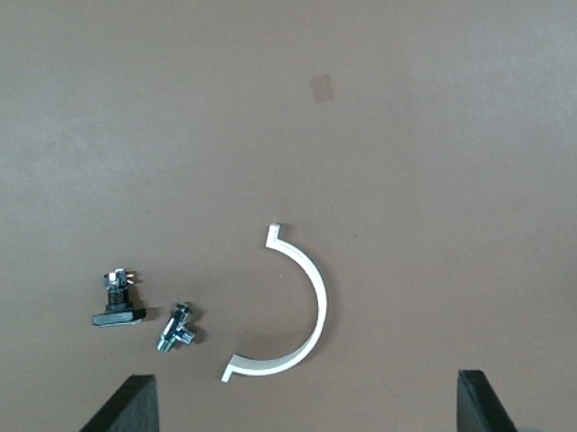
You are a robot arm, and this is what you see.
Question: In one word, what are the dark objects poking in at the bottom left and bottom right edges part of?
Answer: Gripper

Question: Along the viewing direction, how far away is the surface at <138, 357>?
Answer: 64.6 cm

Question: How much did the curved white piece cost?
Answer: The photo doesn't show what it cost, so I can't tell.

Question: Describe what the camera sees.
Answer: A few small items lie on a plain brownish-grey surface: a curved white piece, a shiny metal fitting and a black part with a flat base. Most of the surface is empty apart from a small faint square mark near the top. Two dark gripper fingers poke in at the bottom edge.

Question: Of the surface at <565, 11> and the point seen at <117, 305>, which has the smaller depth?
Answer: the surface at <565, 11>

